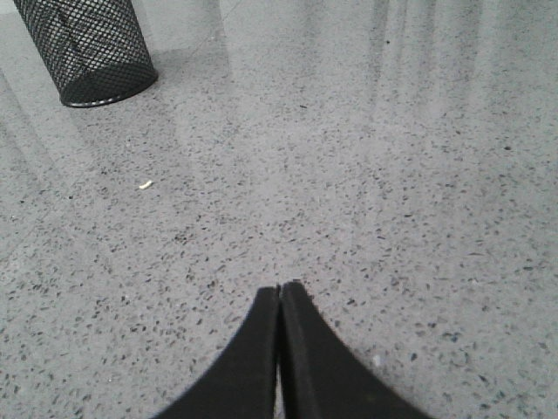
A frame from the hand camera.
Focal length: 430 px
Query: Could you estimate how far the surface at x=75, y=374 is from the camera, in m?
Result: about 0.15 meters
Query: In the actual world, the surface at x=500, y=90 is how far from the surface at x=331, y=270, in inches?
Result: about 7 inches
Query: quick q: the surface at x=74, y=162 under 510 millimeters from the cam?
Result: yes
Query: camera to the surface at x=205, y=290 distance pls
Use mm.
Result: about 172 millimeters
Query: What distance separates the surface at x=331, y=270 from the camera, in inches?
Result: about 7 inches
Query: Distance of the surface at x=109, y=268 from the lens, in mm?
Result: about 189 millimeters
